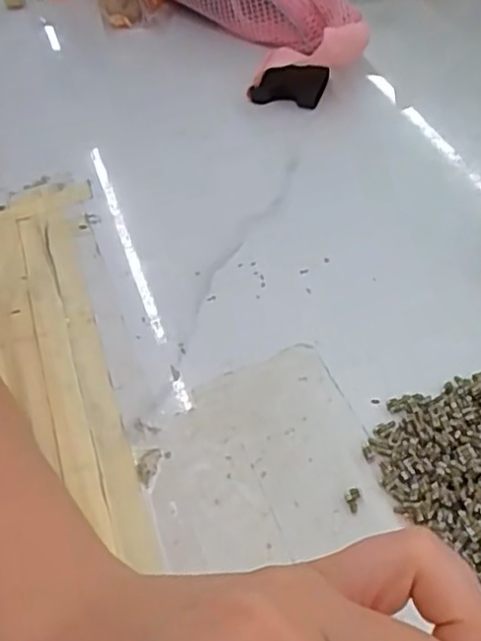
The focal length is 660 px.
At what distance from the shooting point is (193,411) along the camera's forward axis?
0.894 ft

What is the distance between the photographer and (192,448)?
10.30 inches

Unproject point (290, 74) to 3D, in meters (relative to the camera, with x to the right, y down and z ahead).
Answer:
(0.030, -0.148, 0.390)

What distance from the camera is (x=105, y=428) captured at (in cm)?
27.1

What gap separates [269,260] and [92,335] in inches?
3.53

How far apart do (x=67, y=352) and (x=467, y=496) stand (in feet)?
0.578

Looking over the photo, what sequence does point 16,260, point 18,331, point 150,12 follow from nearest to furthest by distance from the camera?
1. point 18,331
2. point 16,260
3. point 150,12

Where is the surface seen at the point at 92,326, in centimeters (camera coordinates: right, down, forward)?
(-6.7, 0.2, 30.9)

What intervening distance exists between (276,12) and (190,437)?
0.302 m

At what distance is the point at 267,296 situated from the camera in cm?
30.7

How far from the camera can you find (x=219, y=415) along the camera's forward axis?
0.270 m

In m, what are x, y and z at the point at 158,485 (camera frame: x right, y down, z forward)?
(-0.030, 0.062, 0.254)

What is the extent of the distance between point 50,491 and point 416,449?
12.7 centimetres

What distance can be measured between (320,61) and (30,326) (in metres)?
0.226

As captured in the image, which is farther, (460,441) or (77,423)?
(77,423)

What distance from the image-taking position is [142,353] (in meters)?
0.293

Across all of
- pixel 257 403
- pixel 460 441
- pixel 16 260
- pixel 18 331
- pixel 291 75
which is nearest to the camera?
pixel 460 441

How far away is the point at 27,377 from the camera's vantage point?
0.284m

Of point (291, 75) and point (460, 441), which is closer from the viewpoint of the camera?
point (460, 441)

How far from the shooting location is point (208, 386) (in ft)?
0.919

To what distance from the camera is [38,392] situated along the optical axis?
0.913ft

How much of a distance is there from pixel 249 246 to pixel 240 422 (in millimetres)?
99

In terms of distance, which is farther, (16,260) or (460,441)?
(16,260)
